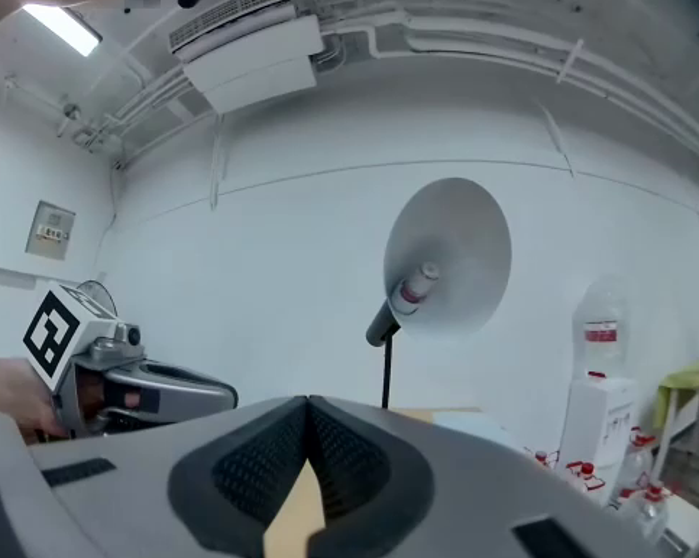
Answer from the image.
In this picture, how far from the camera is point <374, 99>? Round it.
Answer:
Roughly 147 centimetres.
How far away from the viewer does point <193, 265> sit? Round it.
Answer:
Roughly 137 centimetres.
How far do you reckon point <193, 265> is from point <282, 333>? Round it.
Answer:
Roughly 91 centimetres.
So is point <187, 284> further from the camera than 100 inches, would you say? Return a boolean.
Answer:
False
